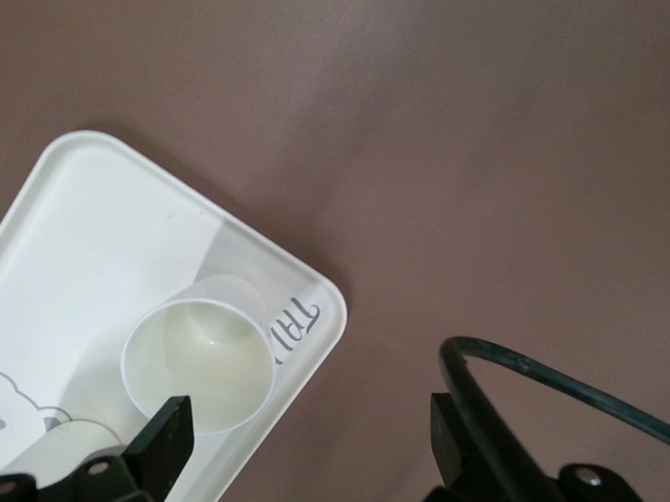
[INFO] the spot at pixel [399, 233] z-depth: 28.6 cm
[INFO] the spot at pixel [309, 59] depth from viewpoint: 25.6 cm
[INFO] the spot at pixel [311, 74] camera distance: 25.8 cm
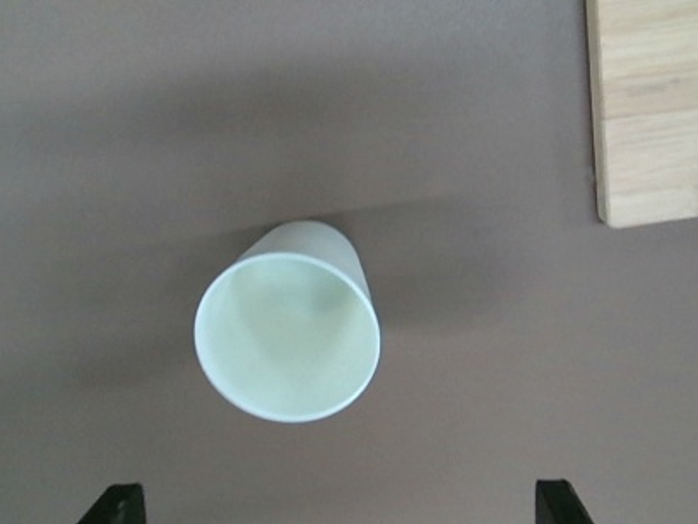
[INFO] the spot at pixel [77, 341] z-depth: 36.2 cm
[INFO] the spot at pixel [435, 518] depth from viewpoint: 39.3 cm
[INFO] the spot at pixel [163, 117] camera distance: 32.0 cm
